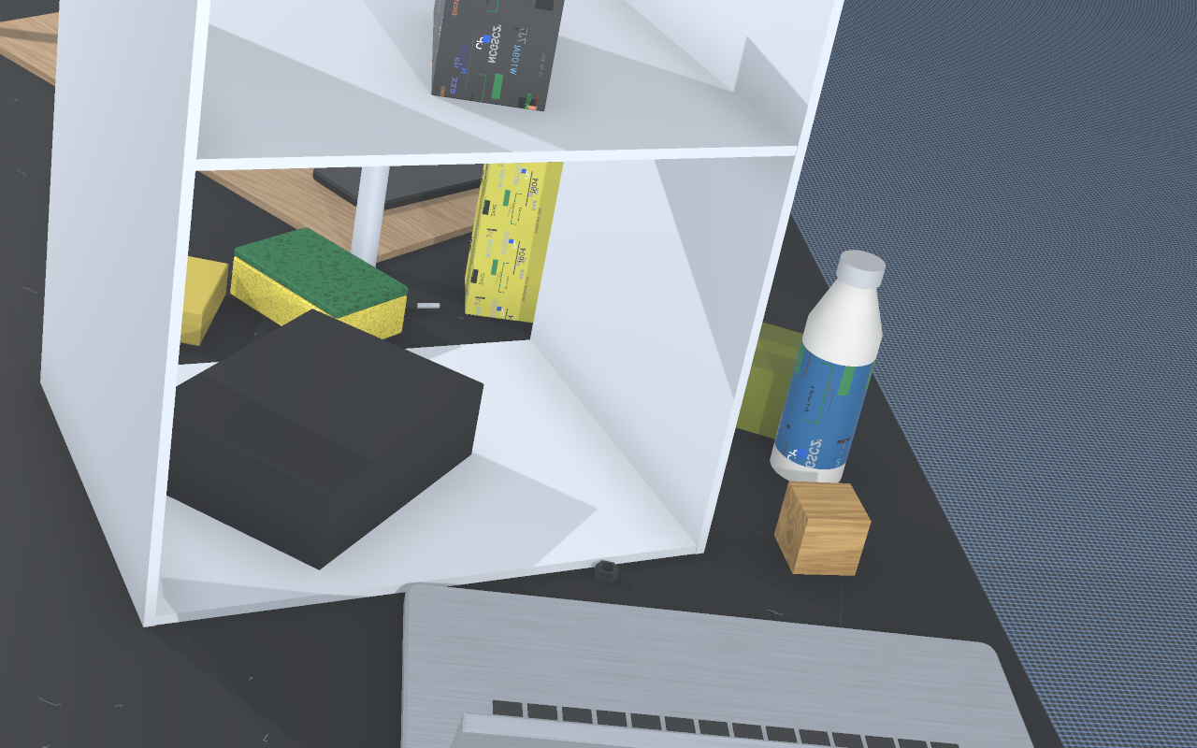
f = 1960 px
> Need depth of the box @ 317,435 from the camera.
1.2 m.
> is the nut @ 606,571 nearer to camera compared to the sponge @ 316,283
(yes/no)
Yes.
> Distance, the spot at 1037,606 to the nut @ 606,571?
1.8 m.
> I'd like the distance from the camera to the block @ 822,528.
1.2 m.
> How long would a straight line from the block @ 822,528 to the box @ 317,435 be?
0.3 m.
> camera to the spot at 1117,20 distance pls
5.6 m.
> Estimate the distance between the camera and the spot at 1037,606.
2.9 m.
